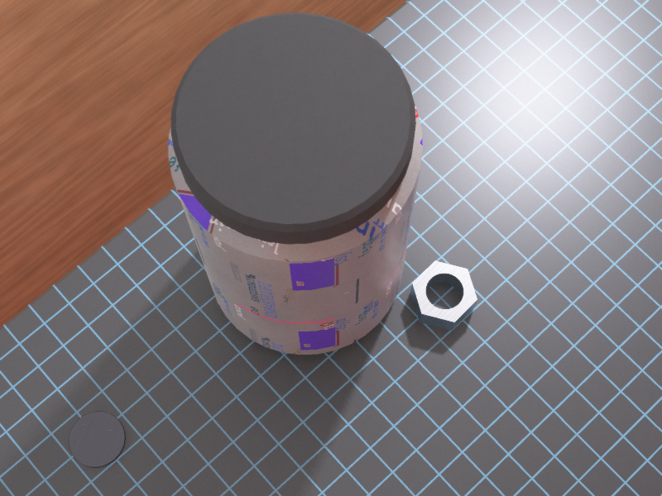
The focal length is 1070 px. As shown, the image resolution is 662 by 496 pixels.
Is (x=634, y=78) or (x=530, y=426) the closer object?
(x=530, y=426)

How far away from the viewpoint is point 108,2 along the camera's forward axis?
2.538ft

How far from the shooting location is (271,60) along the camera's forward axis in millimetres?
360

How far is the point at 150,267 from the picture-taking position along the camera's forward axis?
0.492 meters

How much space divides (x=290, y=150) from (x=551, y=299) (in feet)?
0.610

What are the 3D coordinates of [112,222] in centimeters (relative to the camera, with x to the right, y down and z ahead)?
(-21.3, -2.5, 104.4)

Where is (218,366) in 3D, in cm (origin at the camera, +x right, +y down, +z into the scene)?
(-5.0, 5.3, 47.6)

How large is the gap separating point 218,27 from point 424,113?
0.436m

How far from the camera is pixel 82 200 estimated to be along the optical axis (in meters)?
0.966

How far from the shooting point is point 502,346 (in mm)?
478

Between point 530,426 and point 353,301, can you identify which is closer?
point 353,301

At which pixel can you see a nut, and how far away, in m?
(454, 280), 0.480 m

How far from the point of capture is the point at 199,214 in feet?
1.184

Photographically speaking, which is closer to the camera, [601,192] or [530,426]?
[530,426]

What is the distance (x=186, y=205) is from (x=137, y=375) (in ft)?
0.450

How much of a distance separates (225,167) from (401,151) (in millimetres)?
58

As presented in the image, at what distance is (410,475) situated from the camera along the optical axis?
45.8 centimetres

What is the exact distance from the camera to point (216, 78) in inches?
14.09
